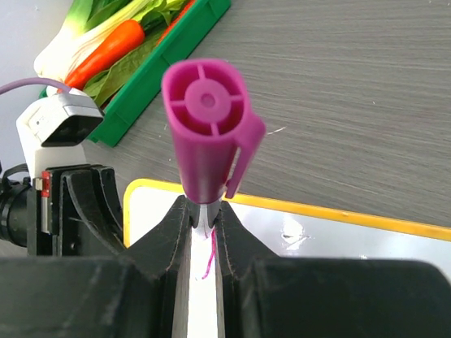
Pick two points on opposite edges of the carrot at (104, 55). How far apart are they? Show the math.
Actual size ≈ 3.5 cm
Edges: (98, 47), (112, 65)
Size in pixels = √((112 - 98)² + (65 - 47)²) = 23 px
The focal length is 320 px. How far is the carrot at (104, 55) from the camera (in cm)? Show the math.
Depth = focal length × actual size / size in pixels = 320 × 3.5 / 23 = 48.7 cm
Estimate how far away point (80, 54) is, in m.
0.52
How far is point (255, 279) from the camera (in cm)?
4.0
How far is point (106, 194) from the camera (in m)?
0.27
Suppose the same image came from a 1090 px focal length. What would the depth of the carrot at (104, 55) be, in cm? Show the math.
Depth = focal length × actual size / size in pixels = 1090 × 3.5 / 23 = 165.9 cm
